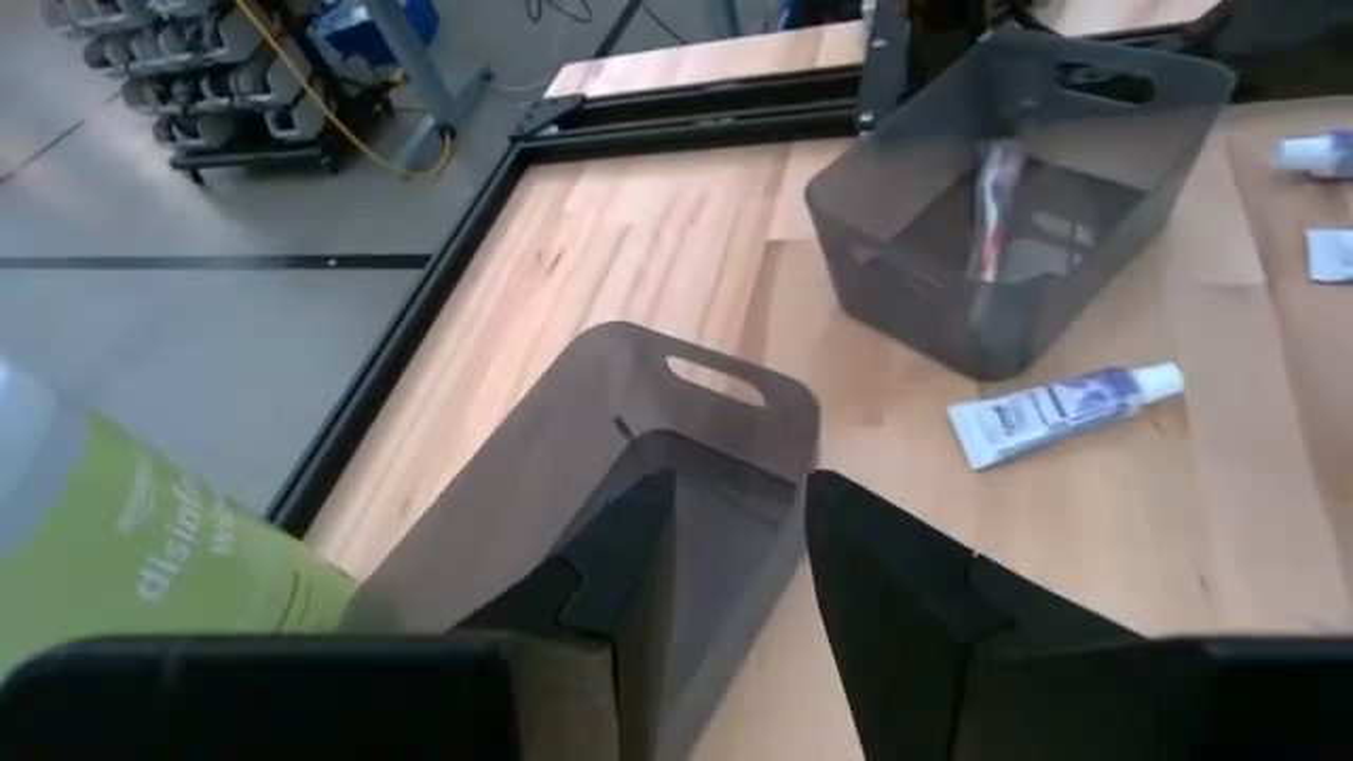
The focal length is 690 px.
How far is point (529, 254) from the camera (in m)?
0.55
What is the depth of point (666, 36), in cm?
260.0
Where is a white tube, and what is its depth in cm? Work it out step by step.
Position in the image: (1011, 423)
Edge pixels: (957, 441), (1174, 363)
Size in the image = √((1174 − 957)² + (441 − 363)²) = 231 px
Actual size ≈ 10.4 cm
Depth = focal length × actual size / size in the image = 690 × 10.4 / 231 = 31.1 cm
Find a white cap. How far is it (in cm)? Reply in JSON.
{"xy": [1157, 379], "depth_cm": 31.7}
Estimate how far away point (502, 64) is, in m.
2.96
